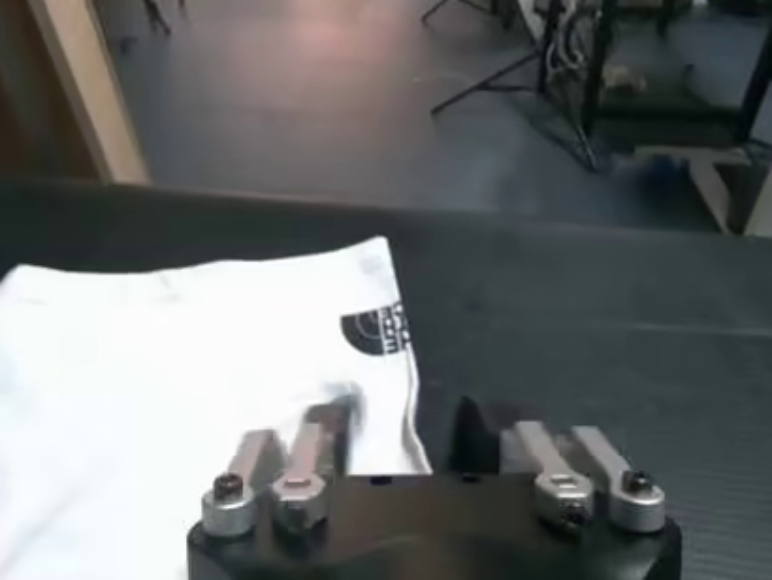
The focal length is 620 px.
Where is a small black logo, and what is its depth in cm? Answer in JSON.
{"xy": [377, 328], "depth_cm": 25.8}
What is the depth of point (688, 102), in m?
2.156
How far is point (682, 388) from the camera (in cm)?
23.1
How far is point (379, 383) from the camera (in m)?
0.237
